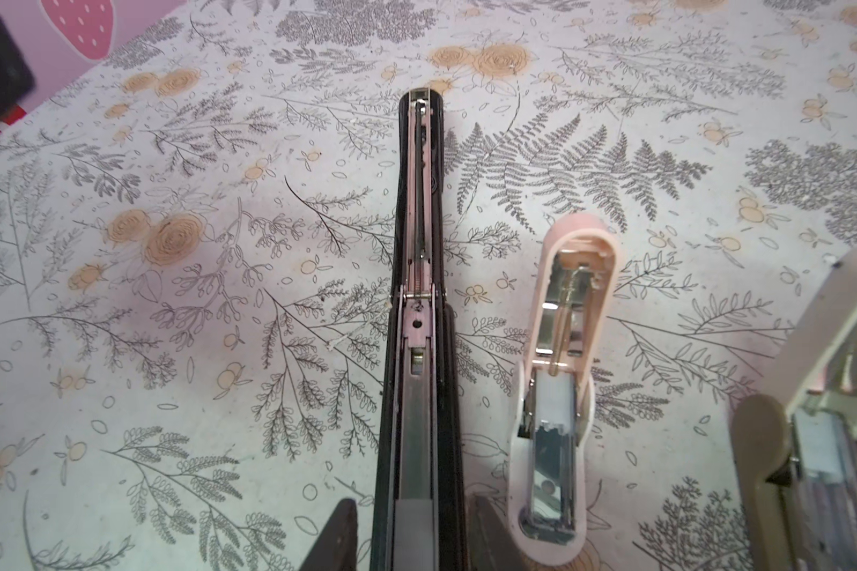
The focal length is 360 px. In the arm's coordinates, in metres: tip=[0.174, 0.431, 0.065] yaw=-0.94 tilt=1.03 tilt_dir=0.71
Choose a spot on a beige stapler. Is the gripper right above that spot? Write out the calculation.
Beige stapler: at (817, 418)
Where the gripper would land: (418, 523)
Offset right in the picture ≈ 0.132 m
Offset up in the picture ≈ 0.026 m
Picture right, in the arm's axes = (cos(yaw), sin(yaw)) = (cos(-0.94), sin(-0.94)) = (0.590, -0.808)
Picture up, in the arm's axes = (-sin(yaw), cos(yaw)) = (0.808, 0.590)
Move = offset right × picture right + offset up × picture up = 0.132 × (0.590, -0.808) + 0.026 × (0.808, 0.590) = (0.099, -0.091) m
Goal = tip + move = (0.174, 0.431) + (0.099, -0.091) = (0.273, 0.340) m
Distance to move = √(0.099² + (-0.091)²) = 0.134 m
Lined up (within 0.02 m)? 0.134 ≥ 0.02, so no
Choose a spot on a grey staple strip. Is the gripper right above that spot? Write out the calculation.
Grey staple strip: at (414, 549)
Where the gripper would land: (418, 523)
Offset right in the picture ≈ -0.001 m
Offset up in the picture ≈ -0.007 m
Picture right, in the arm's axes = (cos(yaw), sin(yaw)) = (cos(-0.94), sin(-0.94)) = (0.590, -0.808)
Picture up, in the arm's axes = (-sin(yaw), cos(yaw)) = (0.808, 0.590)
Move = offset right × picture right + offset up × picture up = -0.001 × (0.590, -0.808) + (-0.007) × (0.808, 0.590) = (-0.006, -0.003) m
Goal = tip + move = (0.174, 0.431) + (-0.006, -0.003) = (0.168, 0.428) m
Distance to move = √((-0.006)² + (-0.003)²) = 0.007 m
Lined up (within 0.02 m)? 0.007 < 0.02, so yes
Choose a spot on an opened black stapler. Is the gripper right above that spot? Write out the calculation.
Opened black stapler: at (420, 389)
Where the gripper would land: (418, 523)
Offset right in the picture ≈ 0.001 m
Offset up in the picture ≈ 0.042 m
Picture right, in the arm's axes = (cos(yaw), sin(yaw)) = (cos(-0.94), sin(-0.94)) = (0.590, -0.808)
Picture up, in the arm's axes = (-sin(yaw), cos(yaw)) = (0.808, 0.590)
Move = offset right × picture right + offset up × picture up = 0.001 × (0.590, -0.808) + 0.042 × (0.808, 0.590) = (0.035, 0.024) m
Goal = tip + move = (0.174, 0.431) + (0.035, 0.024) = (0.209, 0.455) m
Distance to move = √(0.035² + 0.024²) = 0.042 m
Lined up (within 0.02 m)? 0.042 ≥ 0.02, so no
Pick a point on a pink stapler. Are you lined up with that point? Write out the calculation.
Pink stapler: at (564, 335)
Where the gripper would land: (418, 523)
Offset right in the picture ≈ 0.055 m
Offset up in the picture ≈ 0.054 m
Picture right, in the arm's axes = (cos(yaw), sin(yaw)) = (cos(-0.94), sin(-0.94)) = (0.590, -0.808)
Picture up, in the arm's axes = (-sin(yaw), cos(yaw)) = (0.808, 0.590)
Move = offset right × picture right + offset up × picture up = 0.055 × (0.590, -0.808) + 0.054 × (0.808, 0.590) = (0.076, -0.013) m
Goal = tip + move = (0.174, 0.431) + (0.076, -0.013) = (0.250, 0.418) m
Distance to move = √(0.076² + (-0.013)²) = 0.077 m
Lined up (within 0.02 m)? 0.077 ≥ 0.02, so no
